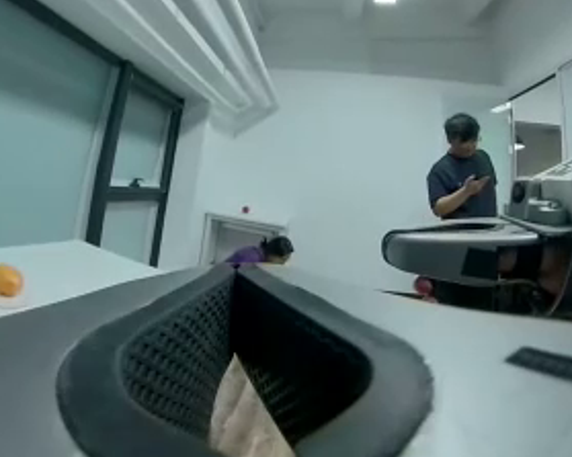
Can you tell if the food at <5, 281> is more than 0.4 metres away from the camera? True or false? True
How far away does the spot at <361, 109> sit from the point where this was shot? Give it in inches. Around 134 inches
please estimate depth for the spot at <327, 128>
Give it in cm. Around 347 centimetres
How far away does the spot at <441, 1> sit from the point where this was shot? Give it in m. Around 2.88 metres
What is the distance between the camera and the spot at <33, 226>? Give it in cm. Around 141 centimetres
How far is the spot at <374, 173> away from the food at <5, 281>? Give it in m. Around 3.42 metres
